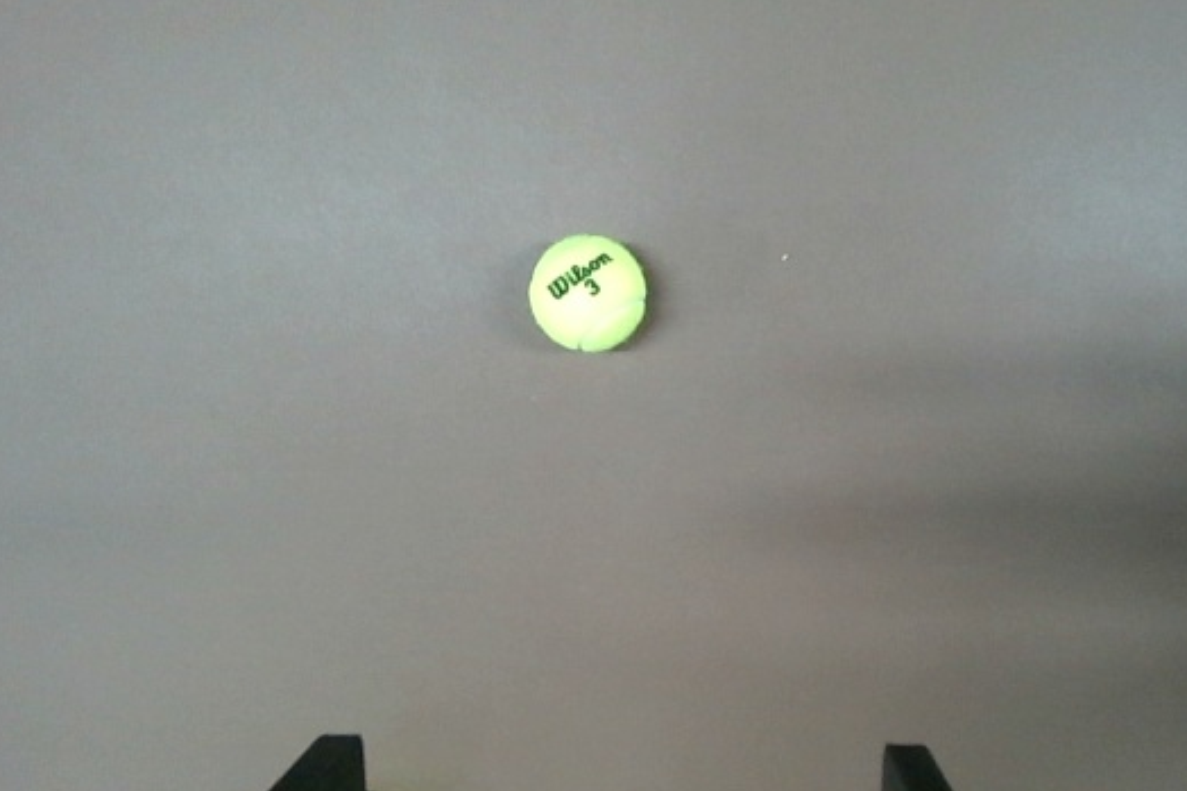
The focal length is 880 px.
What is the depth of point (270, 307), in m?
0.56
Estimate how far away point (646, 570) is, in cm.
58.9
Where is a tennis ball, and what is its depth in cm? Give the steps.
Pixel: (587, 293)
Edge pixels: (528, 293), (648, 293)
Size in the image = 648 - 528 = 120 px
Physical size ≈ 6.9 cm
Distance from the camera = focal length × physical size / size in the image = 880 × 6.9 / 120 = 50.6 cm
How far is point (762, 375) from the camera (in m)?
0.56
